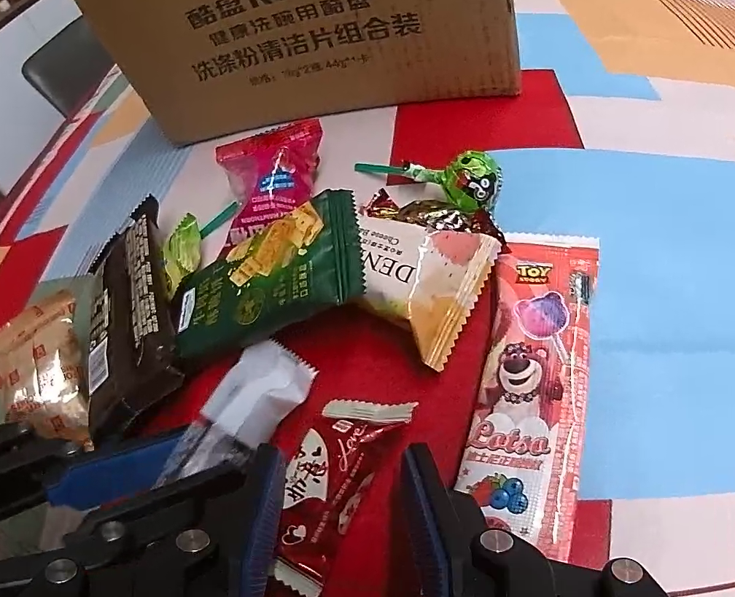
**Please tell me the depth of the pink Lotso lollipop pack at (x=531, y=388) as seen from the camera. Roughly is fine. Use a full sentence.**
Along the camera's viewing axis, the pink Lotso lollipop pack at (x=531, y=388) is 123 millimetres out.

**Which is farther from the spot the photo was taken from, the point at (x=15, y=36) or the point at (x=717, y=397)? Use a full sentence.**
Comparing how far the point at (x=15, y=36) and the point at (x=717, y=397) are from the camera, the farther is the point at (x=15, y=36).

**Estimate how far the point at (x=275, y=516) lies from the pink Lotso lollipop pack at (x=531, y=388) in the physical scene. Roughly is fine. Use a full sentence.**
The point at (x=275, y=516) lies at a distance from the pink Lotso lollipop pack at (x=531, y=388) of about 79 millimetres.

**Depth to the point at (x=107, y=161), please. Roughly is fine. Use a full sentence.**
Measured from the camera, the point at (x=107, y=161) is 325 millimetres away.

